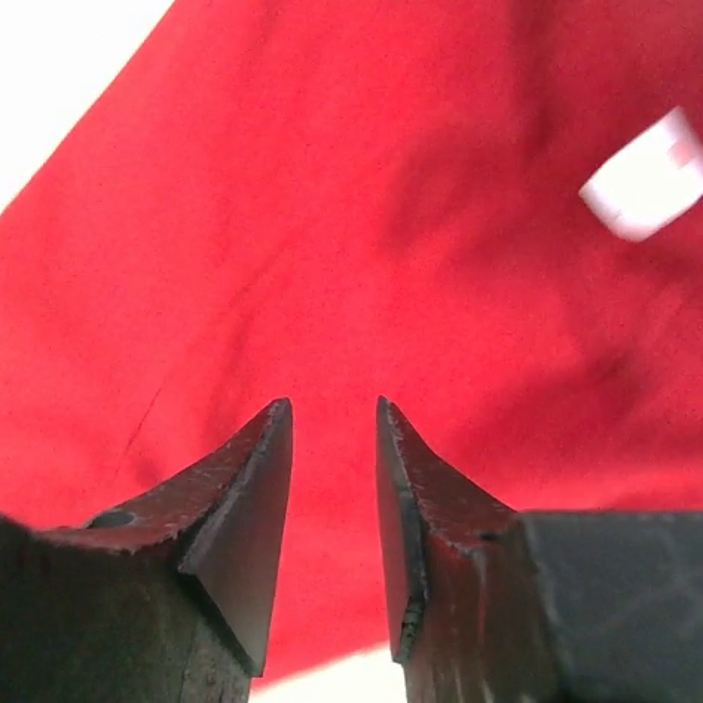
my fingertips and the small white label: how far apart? 0.120 m
